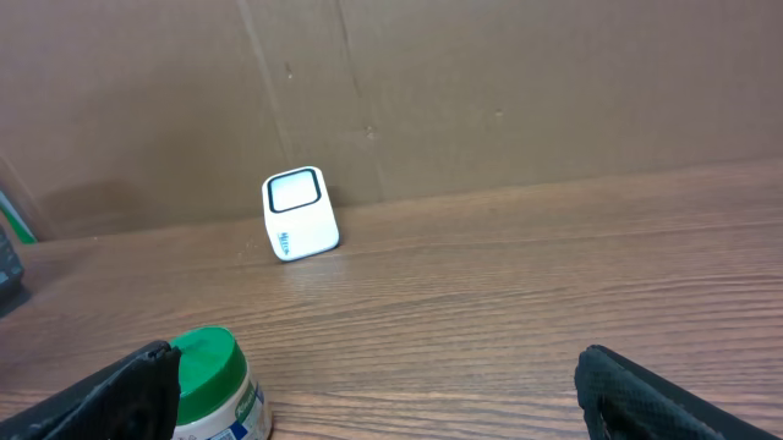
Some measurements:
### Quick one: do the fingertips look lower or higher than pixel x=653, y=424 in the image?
higher

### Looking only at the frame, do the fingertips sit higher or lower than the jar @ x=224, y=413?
higher

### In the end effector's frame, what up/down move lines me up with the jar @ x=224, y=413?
15.0 cm down

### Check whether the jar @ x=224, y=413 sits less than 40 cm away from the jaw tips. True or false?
true

